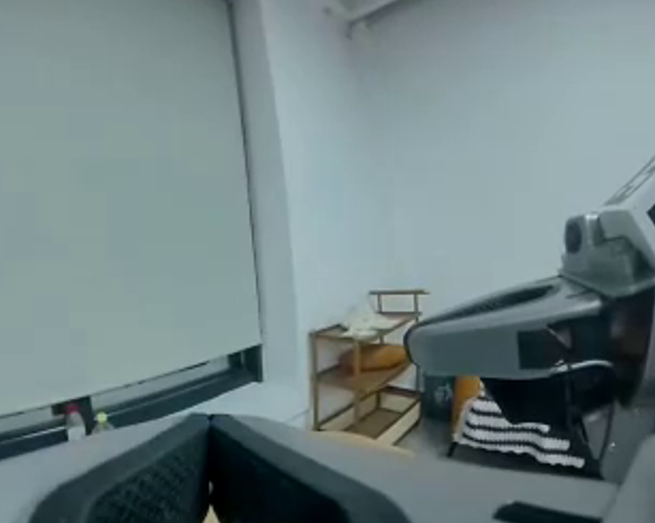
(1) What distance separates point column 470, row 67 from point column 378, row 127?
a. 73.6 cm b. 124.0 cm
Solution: a.
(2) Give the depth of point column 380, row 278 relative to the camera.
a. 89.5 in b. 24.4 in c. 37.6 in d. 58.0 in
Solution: a.
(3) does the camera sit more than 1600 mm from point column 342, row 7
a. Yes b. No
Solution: a.
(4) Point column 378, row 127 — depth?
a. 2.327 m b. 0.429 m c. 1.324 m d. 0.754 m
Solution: a.
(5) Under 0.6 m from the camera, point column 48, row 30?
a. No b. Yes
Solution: a.
